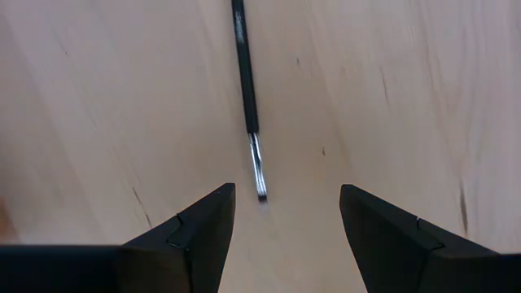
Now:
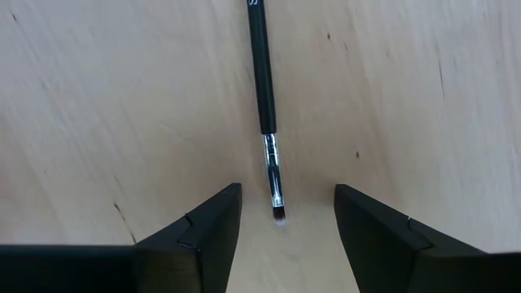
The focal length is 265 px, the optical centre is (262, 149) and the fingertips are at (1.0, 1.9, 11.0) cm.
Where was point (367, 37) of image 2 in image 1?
[327, 60]
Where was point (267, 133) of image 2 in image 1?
[251, 132]
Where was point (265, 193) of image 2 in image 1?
[251, 180]
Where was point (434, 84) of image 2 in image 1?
[379, 95]
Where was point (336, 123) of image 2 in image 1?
[305, 125]
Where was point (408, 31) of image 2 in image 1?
[358, 55]
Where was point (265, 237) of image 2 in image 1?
[253, 220]
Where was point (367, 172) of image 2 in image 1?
[331, 165]
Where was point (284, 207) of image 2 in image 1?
[267, 195]
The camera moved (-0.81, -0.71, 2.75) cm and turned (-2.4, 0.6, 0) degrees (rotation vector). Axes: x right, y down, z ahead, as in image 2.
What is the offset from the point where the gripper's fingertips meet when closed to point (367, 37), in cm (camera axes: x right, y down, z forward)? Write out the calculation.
Same point in image 1: (327, 60)
Lens distortion: small
Without the rotation = (327, 60) rotated by (2.4, -0.6, 0) degrees = (325, 48)
Shift in x = 325 - 367 = -42 px
Pixels from centre = 325 - 262 = 63 px
Depth = (focal length * move right - pixels from centre * move ahead) / shift = (265 * (-0.81) - 63 * 2.75) / (-42) = (-214.65 - 173.25) / (-42) = -387.9 / (-42) = 9.2 cm
Right of the camera = (x - centre x) * depth / focal length = (367 - 262) * 9.2 / 265 = 3.6 cm
Down from the camera = (y - centre y) * depth / focal length = (37 - 149) * 9.2 / 265 = -3.9 cm
Offset = (right, down, depth) - fingertips = (3.6, -3.9, 9.2) - (1.0, 1.9, 11.0) = (2.6, -5.8, -1.8) cm
Between the fingers? no
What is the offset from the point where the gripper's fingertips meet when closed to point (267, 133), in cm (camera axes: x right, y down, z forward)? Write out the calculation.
Same point in image 1: (251, 132)
Lens distortion: small
Without the rotation = (251, 132) rotated by (2.4, -0.6, 0) degrees = (248, 121)
Shift in x = 248 - 267 = -19 px
Pixels from centre = 248 - 262 = -14 px
Depth = (focal length * move right - pixels from centre * move ahead) / shift = (265 * (-0.81) - (-14) * 2.75) / (-19) = (-214.65 - (-38.5)) / (-19) = -176.15 / (-19) = 9.3 cm
Right of the camera = (x - centre x) * depth / focal length = (267 - 262) * 9.3 / 265 = 0.2 cm
Down from the camera = (y - centre y) * depth / focal length = (133 - 149) * 9.3 / 265 = -0.6 cm
Offset = (right, down, depth) - fingertips = (0.2, -0.6, 9.3) - (1.0, 1.9, 11.0) = (-0.8, -2.5, -1.7) cm
Between the fingers? no
